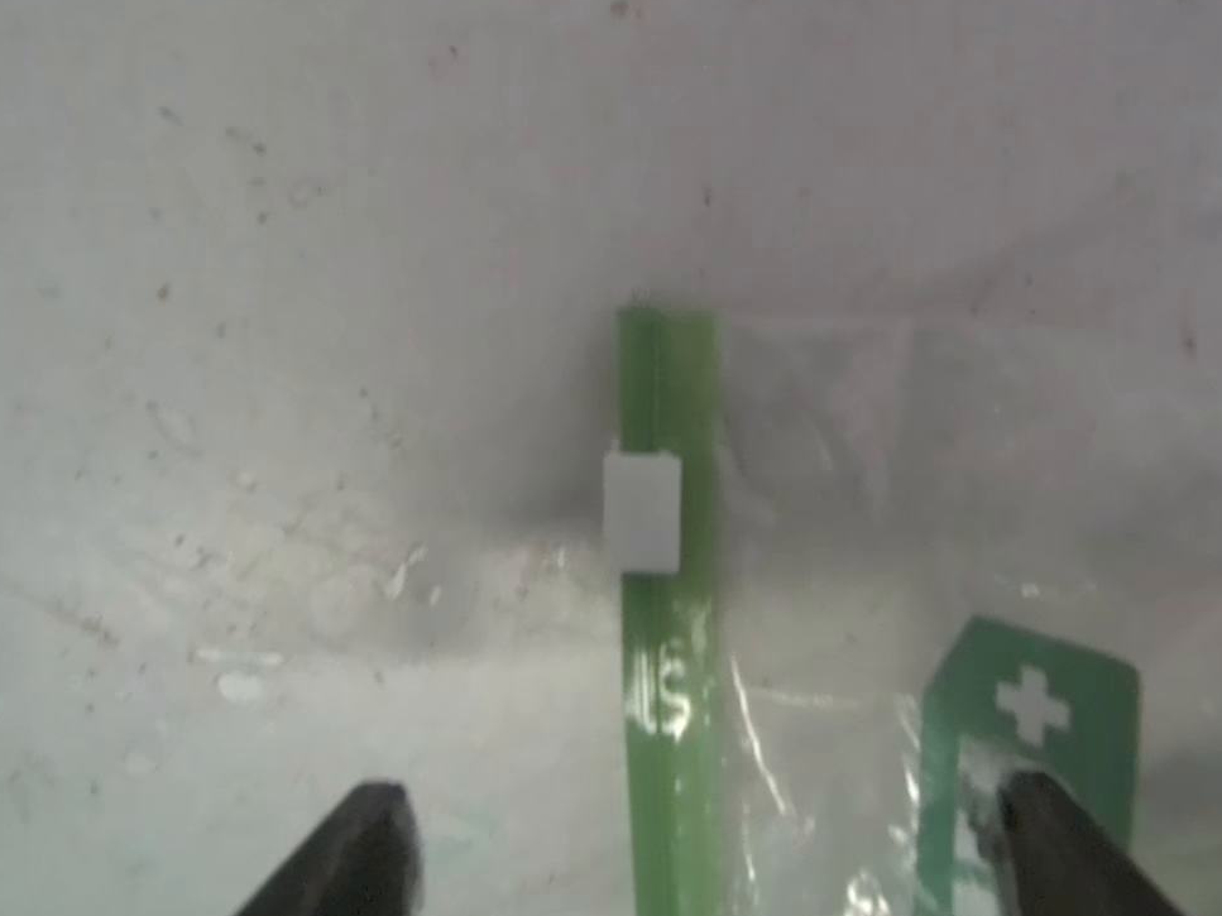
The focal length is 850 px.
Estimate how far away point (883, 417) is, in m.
0.12
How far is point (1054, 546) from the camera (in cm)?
12.3
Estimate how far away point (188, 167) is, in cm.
9.7
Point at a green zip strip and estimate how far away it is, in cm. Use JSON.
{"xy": [670, 861], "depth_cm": 13.1}
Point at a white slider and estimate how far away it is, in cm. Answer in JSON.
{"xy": [645, 513], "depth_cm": 11.3}
